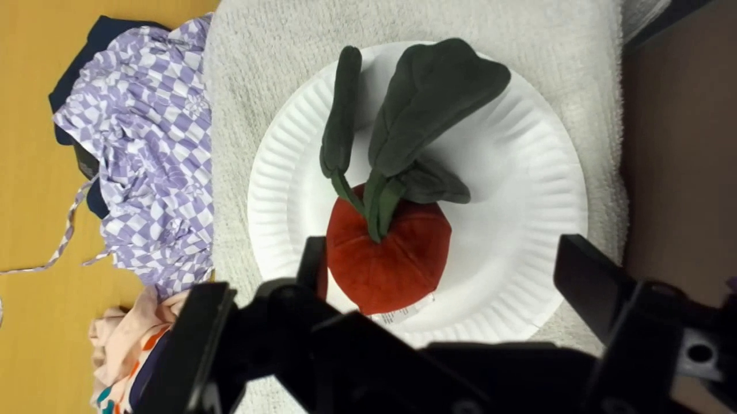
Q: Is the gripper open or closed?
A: The gripper is open.
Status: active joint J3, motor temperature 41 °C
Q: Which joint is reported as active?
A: Joint J3
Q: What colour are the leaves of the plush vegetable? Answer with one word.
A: Green
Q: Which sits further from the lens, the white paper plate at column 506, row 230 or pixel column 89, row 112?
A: pixel column 89, row 112
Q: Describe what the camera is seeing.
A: A plush vegetable with a round red body and dark green leaves lies on a white paper plate, which rests on a pale towel. Patterned cloth items are piled on a yellowish wooden surface to the left. Black gripper parts show along the bottom and right.
